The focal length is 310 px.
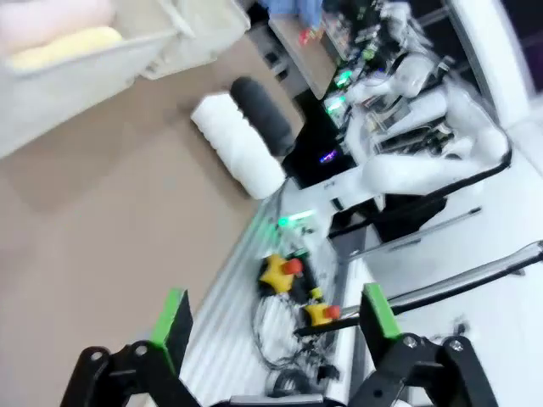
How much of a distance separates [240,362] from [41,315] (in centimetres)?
48.1

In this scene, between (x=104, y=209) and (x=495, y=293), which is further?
(x=495, y=293)

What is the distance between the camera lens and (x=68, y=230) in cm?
29.5

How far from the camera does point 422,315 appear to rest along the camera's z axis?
2.159m

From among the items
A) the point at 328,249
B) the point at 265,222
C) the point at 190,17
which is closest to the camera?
the point at 190,17

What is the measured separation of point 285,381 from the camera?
27.33 inches

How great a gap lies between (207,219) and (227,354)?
317 millimetres

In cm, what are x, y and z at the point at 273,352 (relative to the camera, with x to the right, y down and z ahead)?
(0.7, 36.2, 71.7)

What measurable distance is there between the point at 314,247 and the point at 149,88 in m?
0.738

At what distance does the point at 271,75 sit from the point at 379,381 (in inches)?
39.58

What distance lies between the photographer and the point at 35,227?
0.262 metres

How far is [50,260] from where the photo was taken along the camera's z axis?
266 millimetres

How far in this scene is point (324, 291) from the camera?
3.446 ft

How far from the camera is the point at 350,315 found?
962 mm

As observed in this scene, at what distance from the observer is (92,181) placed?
1.123ft

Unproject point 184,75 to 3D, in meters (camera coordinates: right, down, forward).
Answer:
(-0.177, -0.273, 0.573)

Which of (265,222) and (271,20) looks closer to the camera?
(265,222)

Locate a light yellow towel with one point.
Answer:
[69, 47]
